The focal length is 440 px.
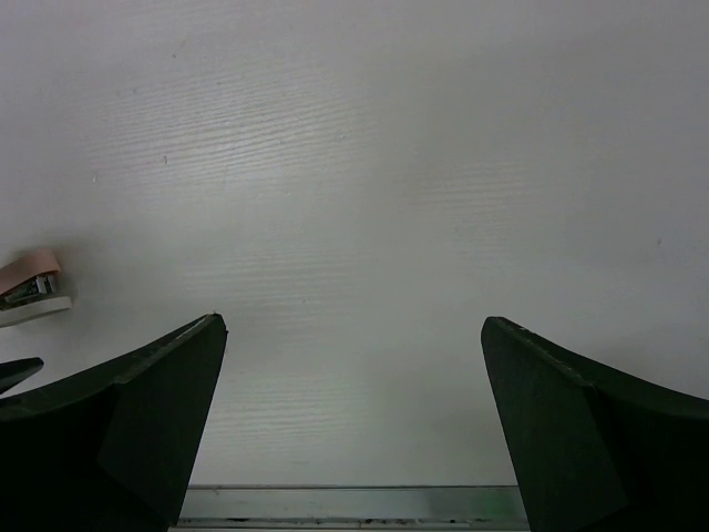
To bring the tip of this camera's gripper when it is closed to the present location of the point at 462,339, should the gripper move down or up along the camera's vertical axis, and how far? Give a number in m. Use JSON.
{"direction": "down", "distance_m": 0.025}

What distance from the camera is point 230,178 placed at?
0.917ft

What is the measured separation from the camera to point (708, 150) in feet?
0.783

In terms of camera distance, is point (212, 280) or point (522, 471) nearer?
point (522, 471)

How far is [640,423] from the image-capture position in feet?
0.215

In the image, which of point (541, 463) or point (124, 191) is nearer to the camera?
point (541, 463)

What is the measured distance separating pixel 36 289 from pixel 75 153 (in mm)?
95

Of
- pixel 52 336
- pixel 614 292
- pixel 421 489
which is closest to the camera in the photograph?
pixel 614 292

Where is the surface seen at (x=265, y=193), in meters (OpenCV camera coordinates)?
(-0.054, -0.045, 0.277)

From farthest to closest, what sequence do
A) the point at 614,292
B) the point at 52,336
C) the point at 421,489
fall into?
the point at 52,336 > the point at 421,489 > the point at 614,292

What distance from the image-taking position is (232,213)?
0.281 meters

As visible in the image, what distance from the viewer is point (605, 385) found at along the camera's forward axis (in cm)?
8.3

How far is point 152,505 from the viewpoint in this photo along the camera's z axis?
9.9cm

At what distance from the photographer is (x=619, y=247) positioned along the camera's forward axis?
248 mm

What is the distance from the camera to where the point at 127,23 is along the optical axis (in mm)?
285

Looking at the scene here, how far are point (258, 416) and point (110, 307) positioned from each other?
0.126 metres

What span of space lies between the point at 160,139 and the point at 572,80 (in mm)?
256

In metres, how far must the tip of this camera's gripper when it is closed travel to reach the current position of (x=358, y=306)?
0.123

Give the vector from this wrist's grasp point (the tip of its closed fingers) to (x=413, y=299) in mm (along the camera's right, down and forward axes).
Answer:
(38, 1, 117)

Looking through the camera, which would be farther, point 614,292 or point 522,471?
point 614,292

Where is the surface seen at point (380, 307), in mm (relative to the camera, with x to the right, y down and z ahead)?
(18, 27, 270)

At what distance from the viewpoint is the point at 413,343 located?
0.878 feet

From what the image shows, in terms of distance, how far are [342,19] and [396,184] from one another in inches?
4.18

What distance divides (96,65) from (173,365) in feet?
0.888

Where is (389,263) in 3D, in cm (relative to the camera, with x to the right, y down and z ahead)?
(2.4, -0.1, 26.8)

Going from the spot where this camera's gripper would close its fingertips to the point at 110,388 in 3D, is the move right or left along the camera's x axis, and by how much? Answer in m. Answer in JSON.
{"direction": "left", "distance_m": 0.047}

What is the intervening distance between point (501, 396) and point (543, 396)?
0.031 meters
